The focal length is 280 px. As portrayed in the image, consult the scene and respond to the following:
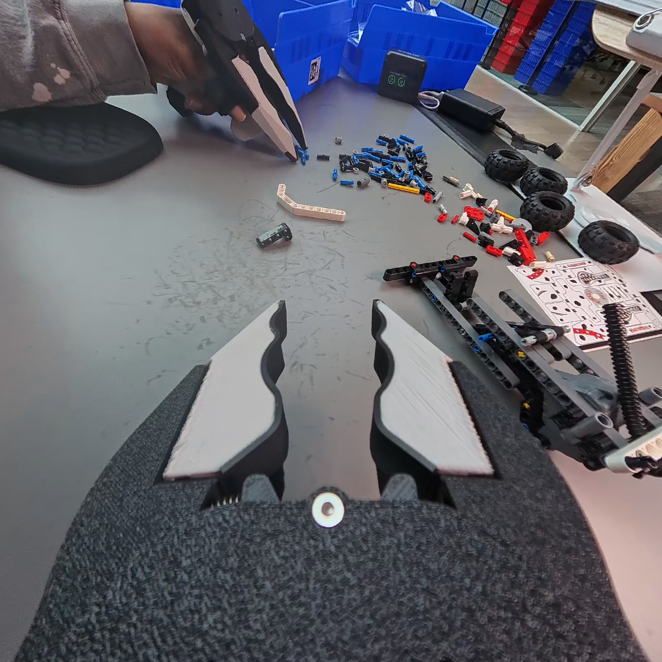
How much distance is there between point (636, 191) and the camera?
2277mm

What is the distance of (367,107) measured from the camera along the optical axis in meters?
0.479

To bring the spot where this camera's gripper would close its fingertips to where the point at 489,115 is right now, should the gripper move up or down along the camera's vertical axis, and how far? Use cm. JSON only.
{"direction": "up", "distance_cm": 35.9}

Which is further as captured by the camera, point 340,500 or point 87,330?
point 87,330

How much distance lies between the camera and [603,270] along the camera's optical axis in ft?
1.016

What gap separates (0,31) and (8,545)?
38.3 cm

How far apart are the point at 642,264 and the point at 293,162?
0.434 m

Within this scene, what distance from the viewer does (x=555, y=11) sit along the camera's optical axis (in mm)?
3176

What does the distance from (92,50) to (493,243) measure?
17.17 inches

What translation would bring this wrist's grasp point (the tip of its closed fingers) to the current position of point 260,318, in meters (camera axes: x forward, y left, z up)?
(-0.035, 0.030, -0.009)

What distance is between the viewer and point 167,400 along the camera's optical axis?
8.0cm

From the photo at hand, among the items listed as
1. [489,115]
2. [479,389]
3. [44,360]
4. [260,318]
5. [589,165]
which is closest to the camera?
[479,389]

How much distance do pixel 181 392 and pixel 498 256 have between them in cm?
32.8

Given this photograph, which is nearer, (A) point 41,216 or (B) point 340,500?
(B) point 340,500

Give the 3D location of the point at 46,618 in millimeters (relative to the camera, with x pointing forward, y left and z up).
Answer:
(42, 43, -44)

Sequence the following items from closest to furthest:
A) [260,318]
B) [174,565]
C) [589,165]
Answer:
[174,565] < [260,318] < [589,165]

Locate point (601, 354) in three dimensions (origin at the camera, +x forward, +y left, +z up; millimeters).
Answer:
(243, -237, -21)

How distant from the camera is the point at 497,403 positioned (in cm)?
7.9

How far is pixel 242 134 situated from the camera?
0.327 meters

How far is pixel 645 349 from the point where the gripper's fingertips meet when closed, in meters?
0.308

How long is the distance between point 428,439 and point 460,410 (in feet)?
0.049

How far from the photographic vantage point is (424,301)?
24.5cm

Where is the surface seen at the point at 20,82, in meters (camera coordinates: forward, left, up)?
(0.251, 0.281, 0.225)

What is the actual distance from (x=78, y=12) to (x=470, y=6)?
6137 mm

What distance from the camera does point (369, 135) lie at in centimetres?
41.8

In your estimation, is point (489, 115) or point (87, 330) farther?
point (489, 115)

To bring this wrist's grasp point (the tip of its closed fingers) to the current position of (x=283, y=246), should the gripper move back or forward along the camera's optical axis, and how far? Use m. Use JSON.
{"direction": "forward", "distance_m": 0.103}
